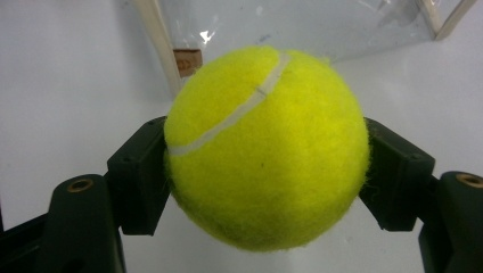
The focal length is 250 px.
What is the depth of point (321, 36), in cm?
21.7
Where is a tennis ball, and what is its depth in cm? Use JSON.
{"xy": [267, 160], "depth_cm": 6.7}
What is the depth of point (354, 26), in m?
0.219
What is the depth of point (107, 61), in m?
0.210
